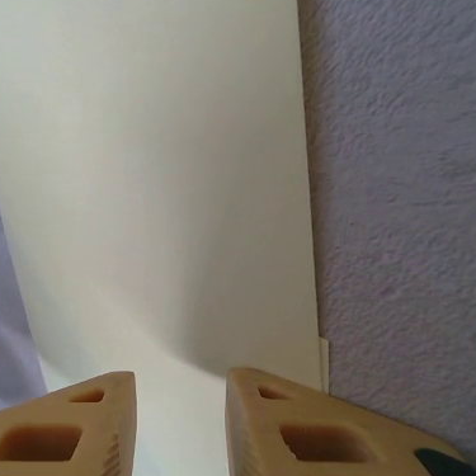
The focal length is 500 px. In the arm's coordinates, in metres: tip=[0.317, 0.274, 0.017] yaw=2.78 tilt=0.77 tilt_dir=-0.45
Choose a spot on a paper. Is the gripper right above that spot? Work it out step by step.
Paper: at (128, 42)
Where the gripper would land: (206, 375)
Error right in the image ≈ -0.016 m
Error up in the image ≈ 0.061 m
Image right, in the arm's axes = (cos(yaw), sin(yaw)) = (cos(2.78), sin(2.78)) = (-0.935, 0.354)
Image up, in the arm's axes = (-sin(yaw), cos(yaw)) = (-0.354, -0.935)
Move = error right × image right + error up × image up = -0.016 × (-0.935, 0.354) + 0.061 × (-0.354, -0.935) = (-0.007, -0.063) m
New position = tip + move = (0.317, 0.274) + (-0.007, -0.063) = (0.310, 0.211) m
Distance to move = √((-0.007)² + (-0.063)²) = 0.063 m
Lined up (within 0.02 m)? 0.063 ≥ 0.02, so no
